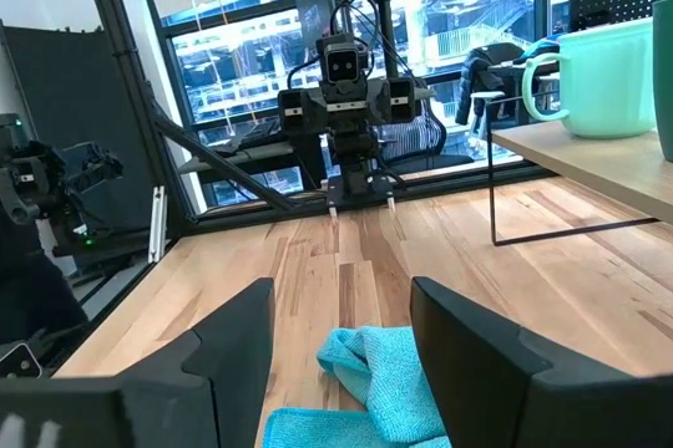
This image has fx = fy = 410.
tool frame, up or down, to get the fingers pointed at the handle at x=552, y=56 Shift up.
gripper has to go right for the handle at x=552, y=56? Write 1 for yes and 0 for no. 1
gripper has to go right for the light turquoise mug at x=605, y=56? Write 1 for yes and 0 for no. 1
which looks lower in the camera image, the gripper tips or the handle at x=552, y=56 In the camera image, the gripper tips appear lower than the handle at x=552, y=56.
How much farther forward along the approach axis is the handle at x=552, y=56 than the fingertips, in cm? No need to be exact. Approximately 29 centimeters.
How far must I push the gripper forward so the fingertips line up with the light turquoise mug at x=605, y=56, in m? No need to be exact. Around 0.25 meters forward.
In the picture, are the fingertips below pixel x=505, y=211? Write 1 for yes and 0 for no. 1.
